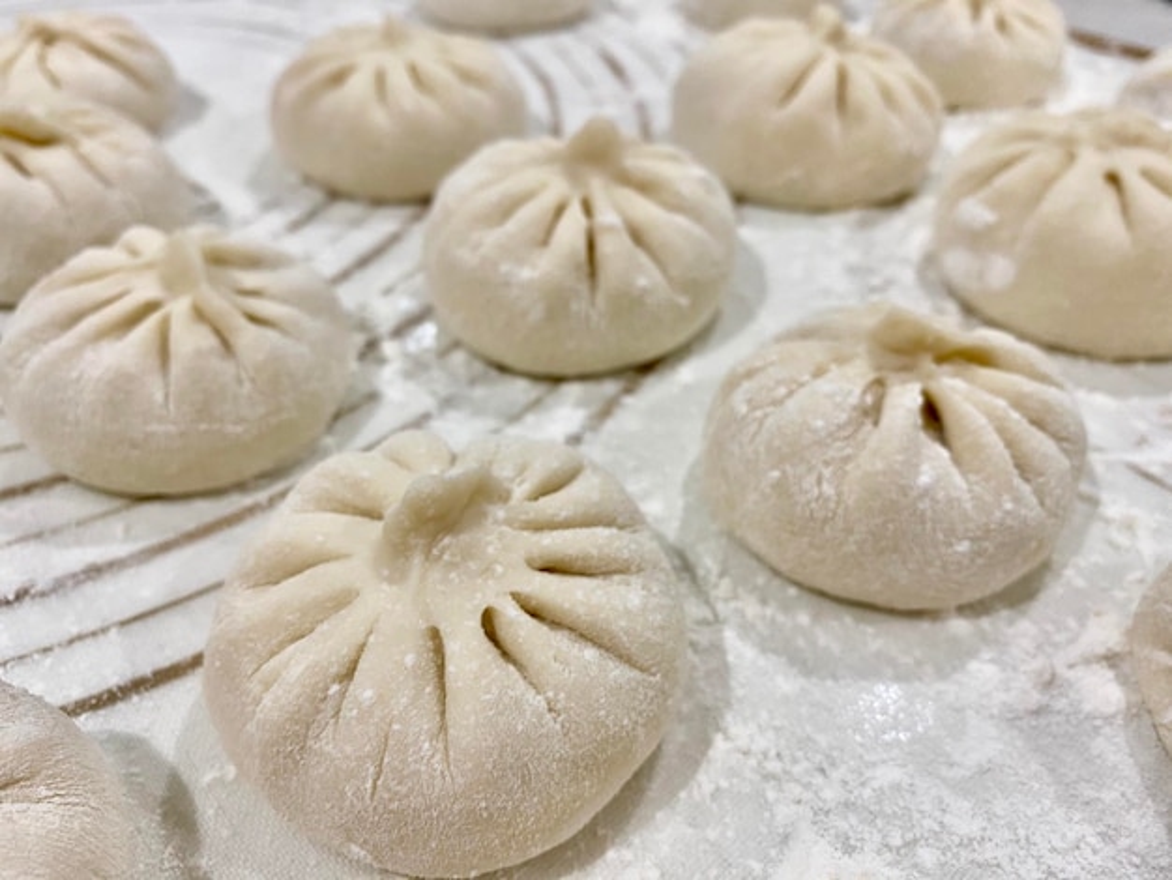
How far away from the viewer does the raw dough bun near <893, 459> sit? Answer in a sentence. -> From the viewpoint of this photo, the raw dough bun near <893, 459> is 10.3in away.
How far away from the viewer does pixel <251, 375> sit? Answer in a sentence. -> From the viewpoint of this photo, pixel <251, 375> is 11.3in away.
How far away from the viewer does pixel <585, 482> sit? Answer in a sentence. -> From the viewpoint of this photo, pixel <585, 482> is 10.4in away.
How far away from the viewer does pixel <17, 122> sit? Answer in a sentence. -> From the viewpoint of this photo, pixel <17, 122> is 12.8in away.
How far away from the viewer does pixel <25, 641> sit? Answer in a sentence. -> From the viewpoint of this photo, pixel <25, 641> is 10.4in away.
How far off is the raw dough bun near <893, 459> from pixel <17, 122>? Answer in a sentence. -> The estimated distance from the raw dough bun near <893, 459> to pixel <17, 122> is 7.7in.
